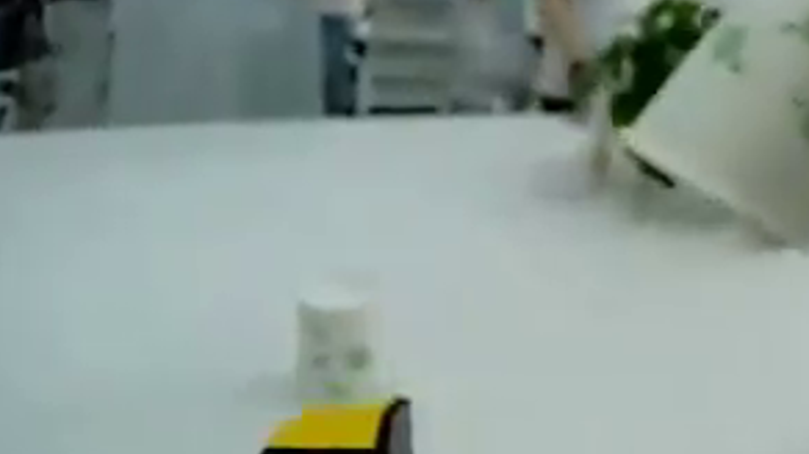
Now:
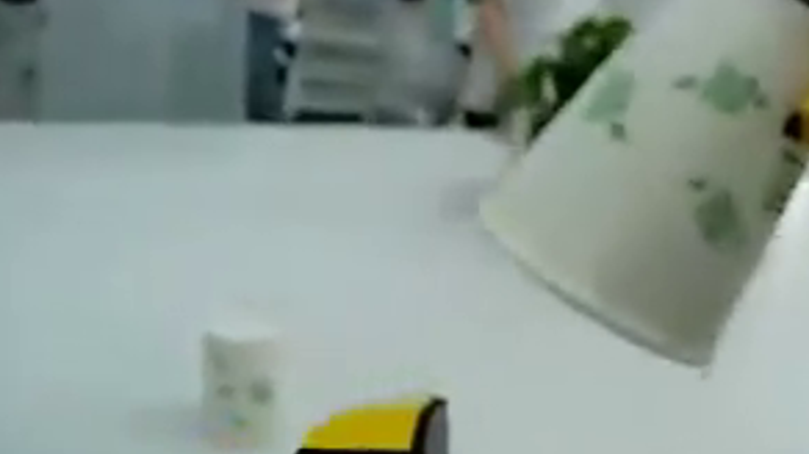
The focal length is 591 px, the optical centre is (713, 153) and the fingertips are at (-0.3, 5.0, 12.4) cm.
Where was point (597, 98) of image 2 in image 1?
[718, 41]
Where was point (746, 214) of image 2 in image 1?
out of view
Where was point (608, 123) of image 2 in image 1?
[728, 60]
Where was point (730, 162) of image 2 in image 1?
out of view
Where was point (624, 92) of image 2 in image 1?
[739, 35]
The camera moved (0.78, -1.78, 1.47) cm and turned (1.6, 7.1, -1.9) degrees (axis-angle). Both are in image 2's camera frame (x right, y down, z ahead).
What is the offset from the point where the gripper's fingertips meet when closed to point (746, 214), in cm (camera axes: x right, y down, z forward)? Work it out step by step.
Same point in image 1: out of view, so can't triangulate
Estimated depth ≈ 13.3 cm
Right of the camera = (x − centre x) × depth / focal length = (746 − 713) × 13.3 / 591 = 0.7 cm
Down from the camera = (y − centre y) × depth / focal length = (214 − 153) × 13.3 / 591 = 1.4 cm
From the fingertips = (right, down, depth) − fingertips = (0.7, 1.4, 13.3) − (-0.3, 5.0, 12.4) = (1.0, -3.6, 0.9) cm
Is that point where the fingertips would close? no
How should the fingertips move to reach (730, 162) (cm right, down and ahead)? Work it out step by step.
Same point in image 1: out of view, so can't triangulate
Estimated depth ≈ 12.9 cm
Right of the camera = (x − centre x) × depth / focal length = (730 − 713) × 12.9 / 591 = 0.4 cm
Down from the camera = (y − centre y) × depth / focal length = (162 − 153) × 12.9 / 591 = 0.2 cm
From the fingertips = (right, down, depth) − fingertips = (0.4, 0.2, 12.9) − (-0.3, 5.0, 12.4) = (0.7, -4.8, 0.5) cm
Is that point where the fingertips would close? no
